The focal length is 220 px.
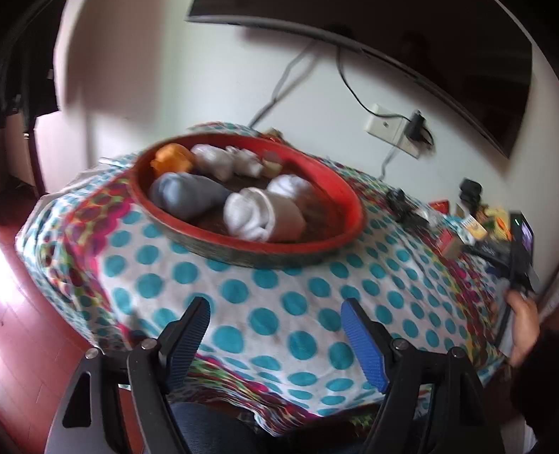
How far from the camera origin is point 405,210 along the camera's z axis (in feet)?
1.218

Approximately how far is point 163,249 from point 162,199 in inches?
2.00

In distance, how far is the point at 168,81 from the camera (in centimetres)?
47.3

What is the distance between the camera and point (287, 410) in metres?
0.220

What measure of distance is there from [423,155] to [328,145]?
290 mm

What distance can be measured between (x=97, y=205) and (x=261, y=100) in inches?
18.28

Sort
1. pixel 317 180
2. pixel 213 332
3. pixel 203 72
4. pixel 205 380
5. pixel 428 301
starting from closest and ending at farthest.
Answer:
pixel 213 332, pixel 428 301, pixel 205 380, pixel 317 180, pixel 203 72

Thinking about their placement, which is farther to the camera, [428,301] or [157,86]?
[157,86]

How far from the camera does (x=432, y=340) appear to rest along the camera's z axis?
17.5 centimetres

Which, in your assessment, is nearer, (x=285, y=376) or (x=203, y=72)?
(x=285, y=376)

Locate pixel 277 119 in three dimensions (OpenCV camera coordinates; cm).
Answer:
(-0.5, -28.5, 52.6)

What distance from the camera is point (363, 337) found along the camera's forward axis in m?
0.083

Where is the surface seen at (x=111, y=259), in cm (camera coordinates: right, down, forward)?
(-15.2, 2.7, 15.2)

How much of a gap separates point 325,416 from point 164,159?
365 millimetres

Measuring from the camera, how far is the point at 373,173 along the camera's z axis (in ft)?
1.874

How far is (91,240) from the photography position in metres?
0.157

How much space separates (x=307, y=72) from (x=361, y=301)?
0.523m

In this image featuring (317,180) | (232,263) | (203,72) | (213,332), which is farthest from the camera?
(203,72)

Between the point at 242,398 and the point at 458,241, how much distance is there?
0.524 metres

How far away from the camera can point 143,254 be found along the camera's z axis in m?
0.169

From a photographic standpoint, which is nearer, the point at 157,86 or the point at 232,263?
the point at 232,263

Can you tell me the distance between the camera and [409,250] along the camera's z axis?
1.019 feet

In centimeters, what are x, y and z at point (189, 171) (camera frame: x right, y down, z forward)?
(-11.5, -7.3, 25.7)
